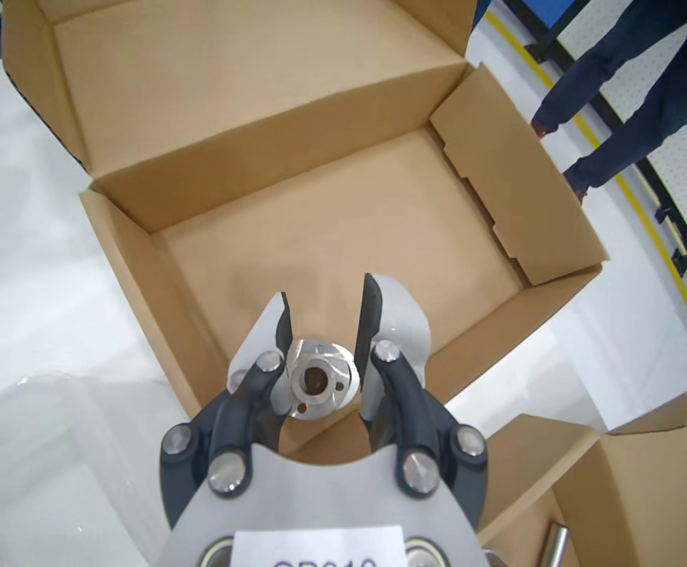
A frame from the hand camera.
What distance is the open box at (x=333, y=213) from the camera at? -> ~9.3in
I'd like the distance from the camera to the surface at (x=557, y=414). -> ~9.5in
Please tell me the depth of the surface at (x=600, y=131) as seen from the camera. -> ~52.3in
